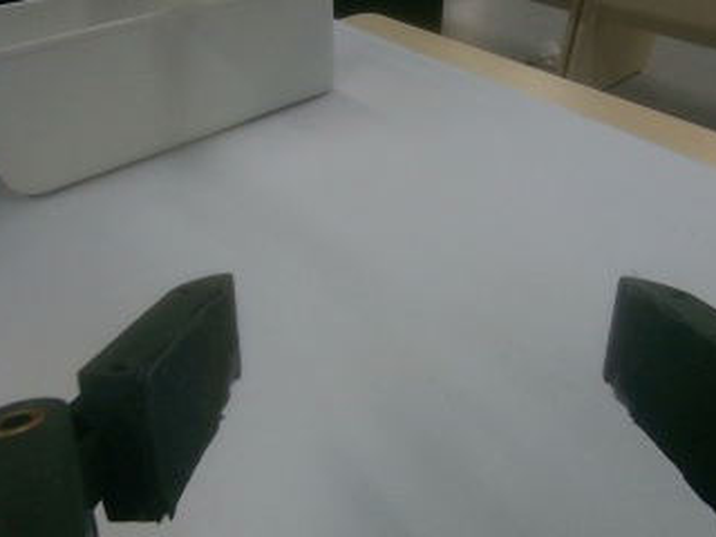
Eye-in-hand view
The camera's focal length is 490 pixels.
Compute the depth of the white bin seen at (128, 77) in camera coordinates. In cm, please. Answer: 32.2cm.
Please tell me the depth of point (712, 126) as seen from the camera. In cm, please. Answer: 166.8cm.
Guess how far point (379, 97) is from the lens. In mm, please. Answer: 424mm.
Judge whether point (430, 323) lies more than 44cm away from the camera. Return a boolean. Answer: False
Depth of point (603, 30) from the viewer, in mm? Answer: 1676mm.
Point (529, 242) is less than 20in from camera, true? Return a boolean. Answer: True
